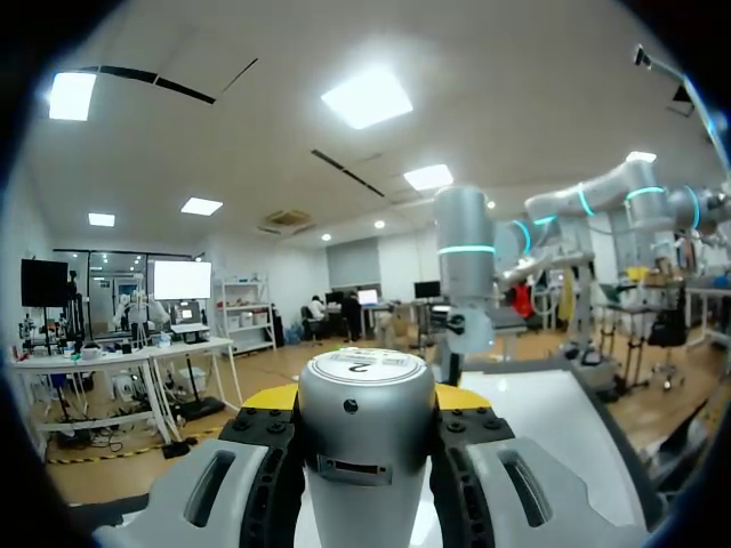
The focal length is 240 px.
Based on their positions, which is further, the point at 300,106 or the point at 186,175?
the point at 186,175

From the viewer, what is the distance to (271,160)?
2360mm

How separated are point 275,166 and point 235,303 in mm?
3050

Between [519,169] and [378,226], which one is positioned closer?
[519,169]

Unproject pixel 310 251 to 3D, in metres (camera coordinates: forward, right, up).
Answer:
(6.326, -1.640, 0.826)

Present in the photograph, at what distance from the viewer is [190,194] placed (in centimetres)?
257.6

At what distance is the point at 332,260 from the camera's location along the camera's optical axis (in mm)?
6327

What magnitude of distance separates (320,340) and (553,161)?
586.3 cm

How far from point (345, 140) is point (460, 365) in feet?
8.12

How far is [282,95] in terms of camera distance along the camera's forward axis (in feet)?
4.69

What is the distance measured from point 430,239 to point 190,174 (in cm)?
484.0

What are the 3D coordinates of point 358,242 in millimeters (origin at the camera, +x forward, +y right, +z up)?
(6035, -331, 1004)

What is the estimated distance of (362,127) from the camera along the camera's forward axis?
2.03 meters

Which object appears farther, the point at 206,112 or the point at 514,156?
the point at 514,156

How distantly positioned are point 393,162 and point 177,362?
4.57 meters

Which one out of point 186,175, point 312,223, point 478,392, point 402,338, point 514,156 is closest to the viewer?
point 478,392

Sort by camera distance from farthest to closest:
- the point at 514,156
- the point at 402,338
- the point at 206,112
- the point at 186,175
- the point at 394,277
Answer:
the point at 394,277 > the point at 402,338 > the point at 514,156 > the point at 186,175 > the point at 206,112

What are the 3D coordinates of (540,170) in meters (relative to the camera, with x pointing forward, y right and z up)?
(2.717, 2.571, 1.699)

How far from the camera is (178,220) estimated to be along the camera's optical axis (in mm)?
3236

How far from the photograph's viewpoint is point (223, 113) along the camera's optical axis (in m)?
1.42

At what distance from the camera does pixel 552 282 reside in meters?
4.12

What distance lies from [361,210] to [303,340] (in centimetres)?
339.0

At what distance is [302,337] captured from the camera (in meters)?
5.68
